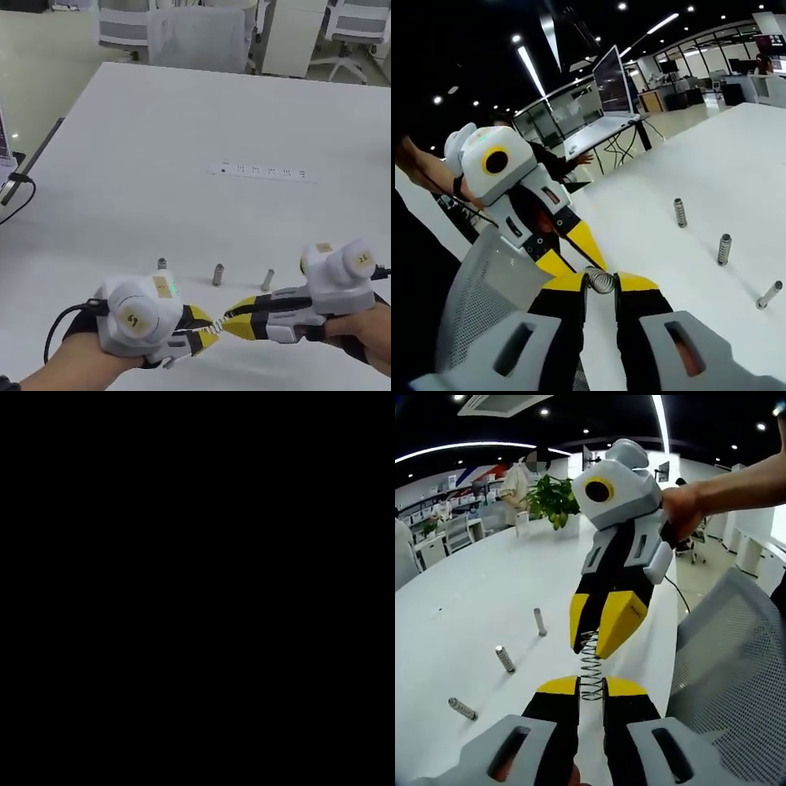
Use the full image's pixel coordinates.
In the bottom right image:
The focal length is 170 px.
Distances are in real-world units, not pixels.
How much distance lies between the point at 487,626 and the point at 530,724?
33.7 centimetres

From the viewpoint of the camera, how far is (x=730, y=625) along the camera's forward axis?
207mm

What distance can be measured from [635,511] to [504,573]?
0.50 meters

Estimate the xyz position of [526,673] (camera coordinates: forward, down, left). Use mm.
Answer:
(234, 128, 101)

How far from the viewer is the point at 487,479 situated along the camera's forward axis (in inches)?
156.14

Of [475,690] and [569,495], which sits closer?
[475,690]

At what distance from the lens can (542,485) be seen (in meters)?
0.69

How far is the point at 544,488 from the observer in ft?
2.16

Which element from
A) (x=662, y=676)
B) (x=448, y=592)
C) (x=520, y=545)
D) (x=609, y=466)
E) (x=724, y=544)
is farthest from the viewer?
(x=724, y=544)

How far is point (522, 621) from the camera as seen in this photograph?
33.6 centimetres

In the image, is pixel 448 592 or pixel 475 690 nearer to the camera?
pixel 475 690

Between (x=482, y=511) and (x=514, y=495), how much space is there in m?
1.05

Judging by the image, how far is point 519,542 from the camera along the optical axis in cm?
81.4

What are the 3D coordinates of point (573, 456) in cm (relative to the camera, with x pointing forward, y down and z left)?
(476.6, -480.9, 64.7)

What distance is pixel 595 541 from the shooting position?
0.18 meters

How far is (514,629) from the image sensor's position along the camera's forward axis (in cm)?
31.5

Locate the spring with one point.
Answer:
(592, 672)

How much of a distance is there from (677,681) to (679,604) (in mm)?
1590
